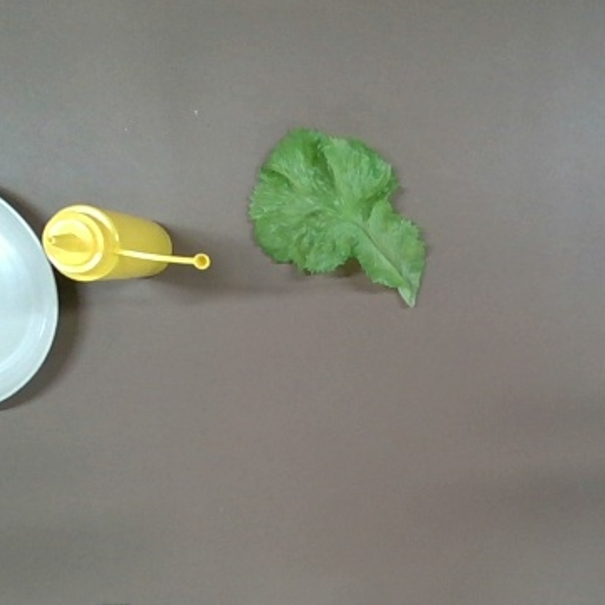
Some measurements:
If I drew a straight line from the yellow bottle located at (x=92, y=244) to the lettuce located at (x=320, y=211), how long would it be? No need to be exact. Don't use digits.
Twenty centimetres.

Give your best guess for how wide the lettuce located at (x=320, y=211) is. No need to be exact. Don't use digits.
Fourteen centimetres.

Which is closest to the camera between the yellow bottle located at (x=92, y=244) and the lettuce located at (x=320, y=211)?
The yellow bottle.

